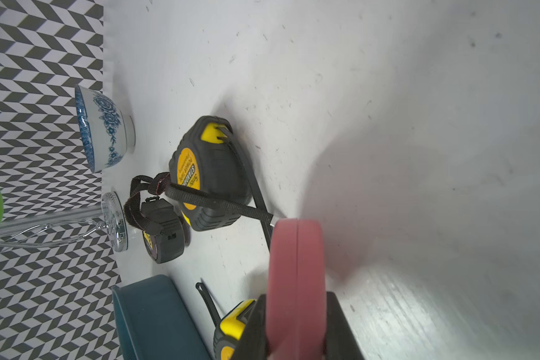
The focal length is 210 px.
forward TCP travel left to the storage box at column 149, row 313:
10.2 cm
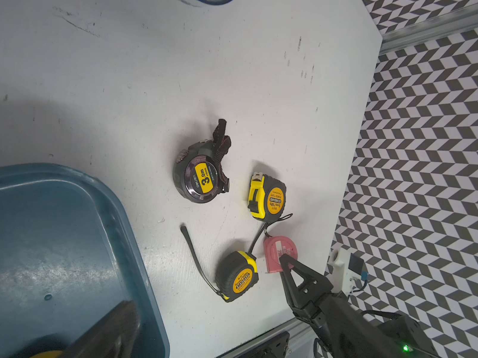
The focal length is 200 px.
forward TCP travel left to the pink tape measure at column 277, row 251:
22.6 cm
